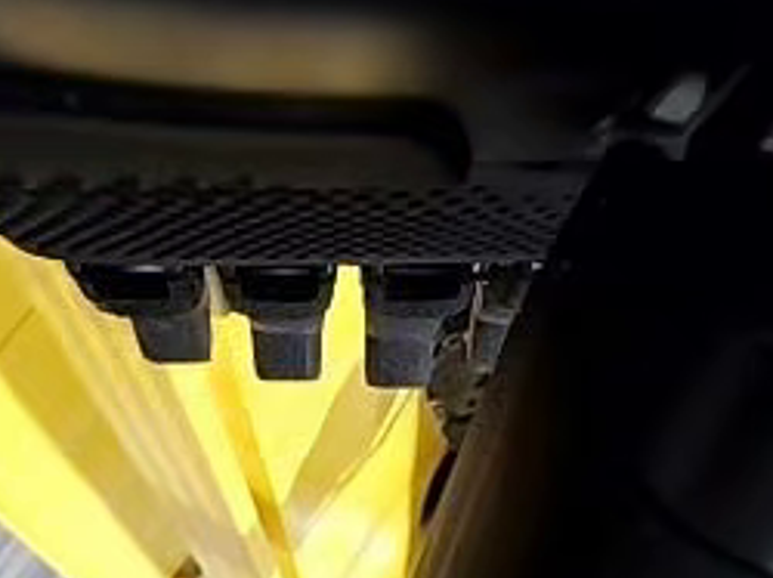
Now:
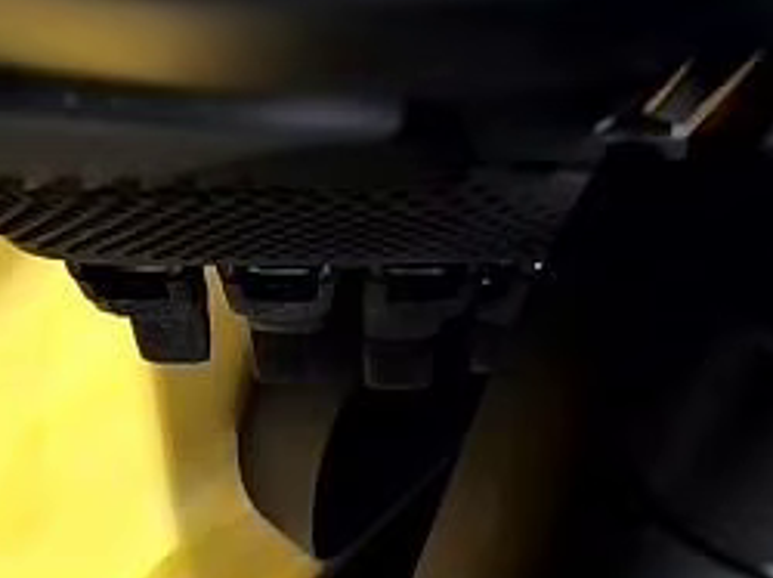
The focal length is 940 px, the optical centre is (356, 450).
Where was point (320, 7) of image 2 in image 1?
on the gripper
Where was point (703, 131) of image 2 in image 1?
on the gripper
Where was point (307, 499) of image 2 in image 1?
hidden
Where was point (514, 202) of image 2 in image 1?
on the gripper
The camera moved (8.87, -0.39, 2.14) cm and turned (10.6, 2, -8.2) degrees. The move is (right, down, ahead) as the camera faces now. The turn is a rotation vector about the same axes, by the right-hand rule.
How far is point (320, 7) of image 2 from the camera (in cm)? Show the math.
In image 1: it moves with the camera, so can't triangulate
Depth ~ 4.6 cm
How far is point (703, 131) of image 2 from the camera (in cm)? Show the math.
In image 1: it moves with the camera, so can't triangulate
Depth ~ 5.2 cm
